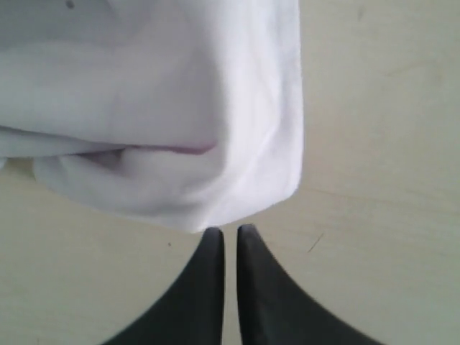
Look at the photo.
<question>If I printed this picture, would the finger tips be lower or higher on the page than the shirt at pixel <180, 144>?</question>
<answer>lower</answer>
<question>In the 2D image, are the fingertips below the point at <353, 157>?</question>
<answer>yes</answer>
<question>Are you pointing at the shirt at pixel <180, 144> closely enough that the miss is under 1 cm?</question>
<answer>no</answer>
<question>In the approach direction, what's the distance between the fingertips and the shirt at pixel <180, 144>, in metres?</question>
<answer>0.075 m</answer>
